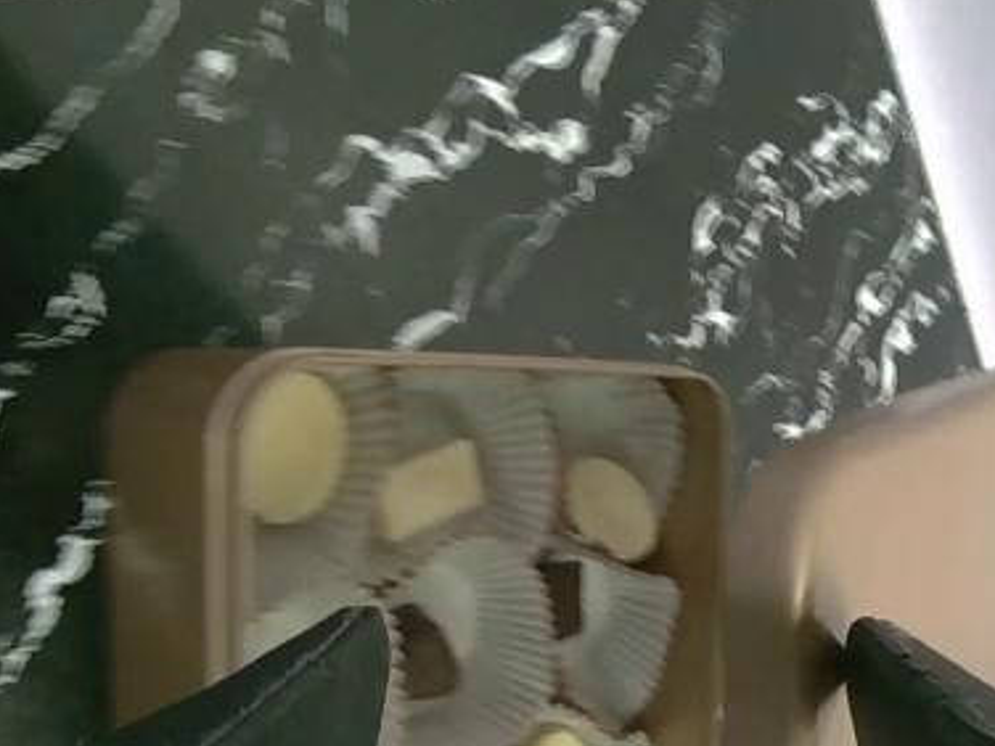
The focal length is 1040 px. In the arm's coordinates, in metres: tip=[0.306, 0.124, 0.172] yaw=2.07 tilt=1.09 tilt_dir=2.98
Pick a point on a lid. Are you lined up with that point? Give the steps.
Lid: at (932, 517)
Where the gripper would land if it went straight down: (217, 557)
Error right in the image ~ 0.067 m
Error up in the image ~ 0.014 m
Image right, in the arm's axes = (cos(yaw), sin(yaw)) = (cos(2.07), sin(2.07)) = (-0.479, 0.878)
Image up, in the arm's axes = (-sin(yaw), cos(yaw)) = (-0.878, -0.479)
Move = error right * image right + error up * image up = 0.067 * (-0.479, 0.878) + 0.014 * (-0.878, -0.479) = (-0.044, 0.052) m
New position = tip + move = (0.306, 0.124) + (-0.044, 0.052) = (0.262, 0.176) m
Distance to move = sqrt((-0.044)**2 + 0.052**2) = 0.068 m
Lined up (within 0.02 m)? 0.068 >= 0.02, so no
